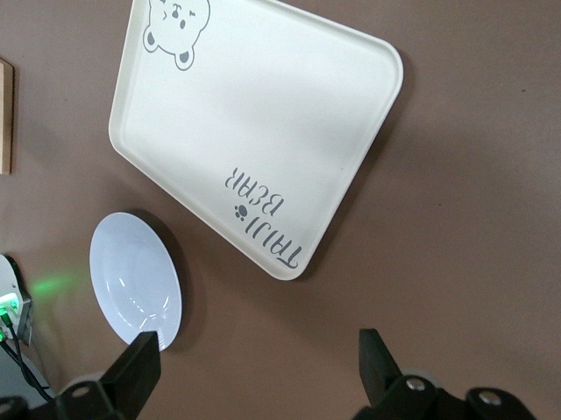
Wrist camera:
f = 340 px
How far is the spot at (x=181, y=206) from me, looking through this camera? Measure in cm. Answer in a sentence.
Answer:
The z-distance from the camera to the spot at (x=181, y=206) is 47.3 cm.
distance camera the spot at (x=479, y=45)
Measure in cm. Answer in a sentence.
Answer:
The depth of the spot at (x=479, y=45) is 26.4 cm.
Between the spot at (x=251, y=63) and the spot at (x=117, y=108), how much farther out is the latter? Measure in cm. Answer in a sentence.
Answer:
From the camera, the spot at (x=117, y=108) is more distant than the spot at (x=251, y=63) by 12.7 cm.
